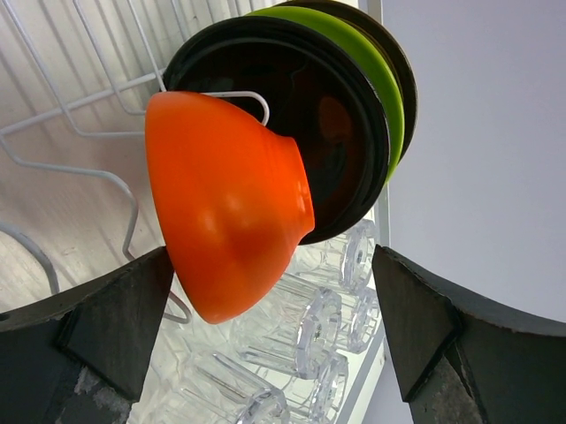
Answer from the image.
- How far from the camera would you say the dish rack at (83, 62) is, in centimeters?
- 18.6 centimetres.
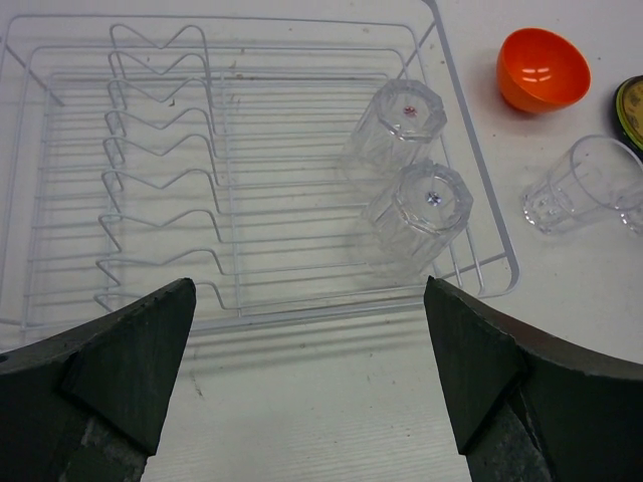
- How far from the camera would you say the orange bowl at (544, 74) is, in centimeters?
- 49.0 centimetres.
